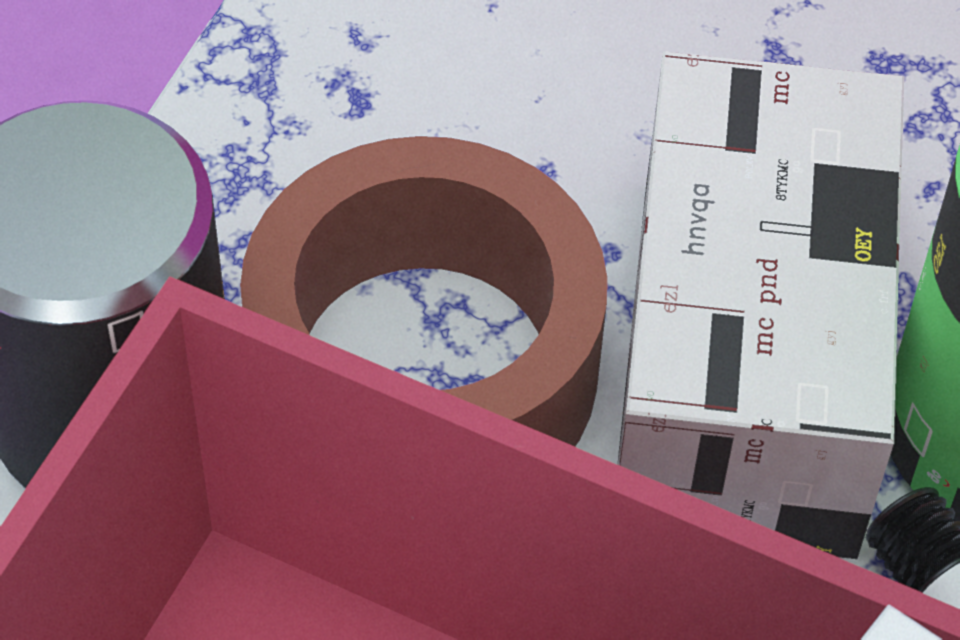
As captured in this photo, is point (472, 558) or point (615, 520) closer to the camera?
point (615, 520)

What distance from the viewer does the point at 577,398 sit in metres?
0.720

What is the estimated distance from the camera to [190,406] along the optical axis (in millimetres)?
664

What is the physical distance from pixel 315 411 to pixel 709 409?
0.112 metres

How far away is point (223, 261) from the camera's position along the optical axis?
0.781 m

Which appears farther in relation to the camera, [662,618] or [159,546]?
[159,546]

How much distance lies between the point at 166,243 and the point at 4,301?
4.5 cm

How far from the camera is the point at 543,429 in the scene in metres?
0.711

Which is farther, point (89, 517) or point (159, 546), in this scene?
point (159, 546)

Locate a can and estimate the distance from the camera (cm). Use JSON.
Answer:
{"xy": [87, 255], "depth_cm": 64.7}

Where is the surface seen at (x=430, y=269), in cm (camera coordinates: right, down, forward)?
(-1.6, -1.6, 78.1)

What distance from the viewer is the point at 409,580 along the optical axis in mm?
690

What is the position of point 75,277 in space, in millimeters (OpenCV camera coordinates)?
(-106, -11, 643)

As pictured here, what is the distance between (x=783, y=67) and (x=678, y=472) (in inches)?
5.22

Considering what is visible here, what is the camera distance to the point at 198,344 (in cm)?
63.8

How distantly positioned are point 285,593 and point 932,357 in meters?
0.197

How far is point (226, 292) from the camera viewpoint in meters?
0.775

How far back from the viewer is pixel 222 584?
2.343ft
